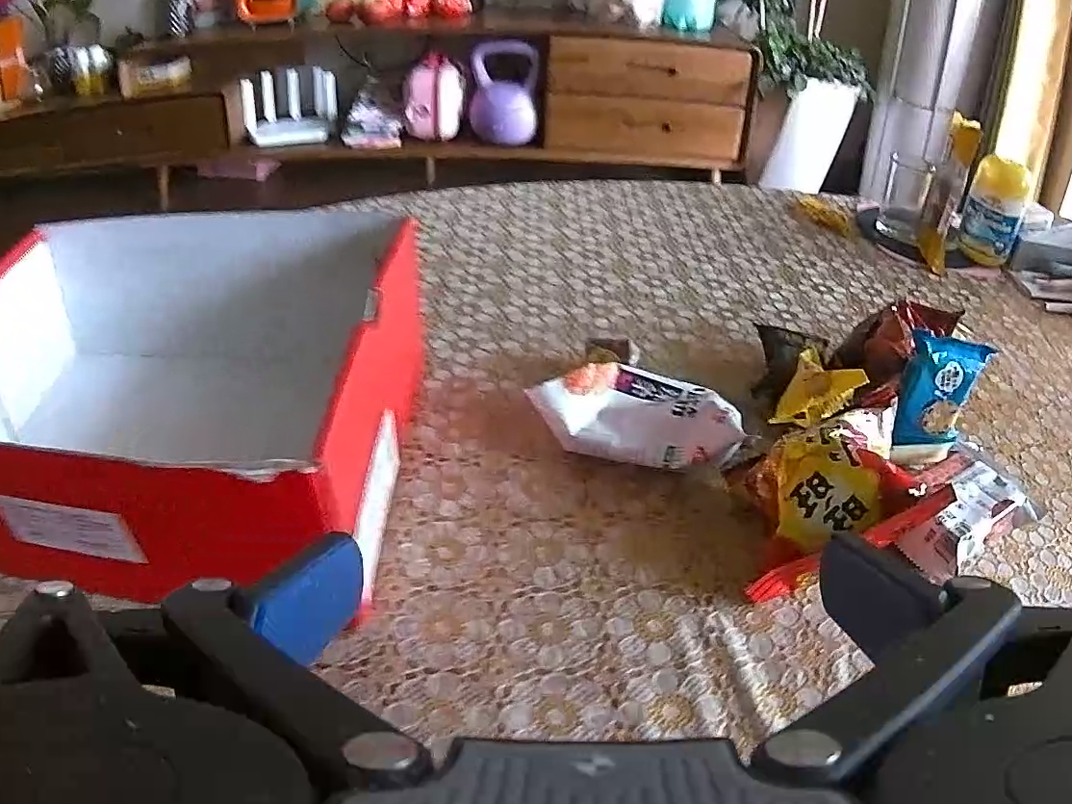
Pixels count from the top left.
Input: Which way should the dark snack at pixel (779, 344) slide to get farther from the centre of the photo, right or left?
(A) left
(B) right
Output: (B) right
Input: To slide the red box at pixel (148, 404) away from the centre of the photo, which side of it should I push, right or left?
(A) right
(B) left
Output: (A) right
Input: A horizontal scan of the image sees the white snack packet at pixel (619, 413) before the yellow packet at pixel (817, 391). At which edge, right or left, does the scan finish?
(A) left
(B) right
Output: (B) right
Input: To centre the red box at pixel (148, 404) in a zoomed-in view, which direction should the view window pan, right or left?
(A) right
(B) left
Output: (B) left
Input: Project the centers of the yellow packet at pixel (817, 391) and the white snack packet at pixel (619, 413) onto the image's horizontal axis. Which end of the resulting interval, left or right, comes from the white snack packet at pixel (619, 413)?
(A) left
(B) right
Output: (A) left
